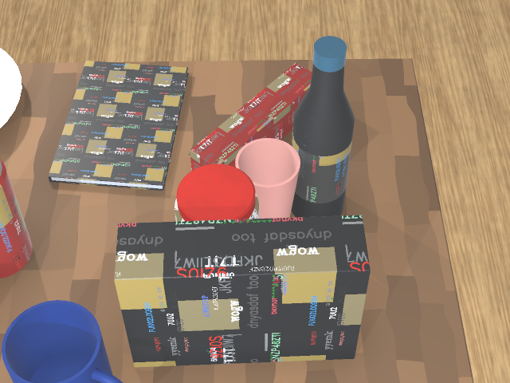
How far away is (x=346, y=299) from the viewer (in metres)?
0.761

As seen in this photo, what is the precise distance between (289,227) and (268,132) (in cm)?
25.8

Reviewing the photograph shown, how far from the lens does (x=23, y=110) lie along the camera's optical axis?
1.060 meters

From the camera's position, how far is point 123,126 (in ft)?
3.377

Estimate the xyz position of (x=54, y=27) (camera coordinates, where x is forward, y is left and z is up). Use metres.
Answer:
(2.525, 0.582, 0.475)

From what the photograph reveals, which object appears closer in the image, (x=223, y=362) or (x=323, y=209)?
(x=223, y=362)

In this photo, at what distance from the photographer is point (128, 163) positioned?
993 mm

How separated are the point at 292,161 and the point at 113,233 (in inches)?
8.46

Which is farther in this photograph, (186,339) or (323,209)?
(323,209)

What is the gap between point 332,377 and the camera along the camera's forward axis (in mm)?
835

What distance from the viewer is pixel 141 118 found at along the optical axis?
3.404ft

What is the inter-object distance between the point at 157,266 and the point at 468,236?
4.746 ft

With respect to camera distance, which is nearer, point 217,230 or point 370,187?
point 217,230

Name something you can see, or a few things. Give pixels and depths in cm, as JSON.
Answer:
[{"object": "book", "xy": [121, 126], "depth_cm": 102.9}, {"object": "cup", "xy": [271, 170], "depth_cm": 91.6}]

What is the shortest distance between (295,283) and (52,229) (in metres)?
0.331

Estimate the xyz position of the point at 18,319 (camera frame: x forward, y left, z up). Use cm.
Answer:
(76.7, 20.8, -11.3)

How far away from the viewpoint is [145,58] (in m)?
2.441

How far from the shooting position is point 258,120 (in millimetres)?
980
